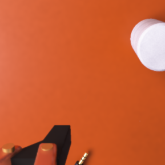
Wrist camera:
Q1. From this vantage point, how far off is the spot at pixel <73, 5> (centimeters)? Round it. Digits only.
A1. 19

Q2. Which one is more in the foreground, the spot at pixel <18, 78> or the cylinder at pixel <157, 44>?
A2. cylinder at pixel <157, 44>

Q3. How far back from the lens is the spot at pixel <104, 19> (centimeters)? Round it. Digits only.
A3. 19

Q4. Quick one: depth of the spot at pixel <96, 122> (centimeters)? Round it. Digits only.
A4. 22

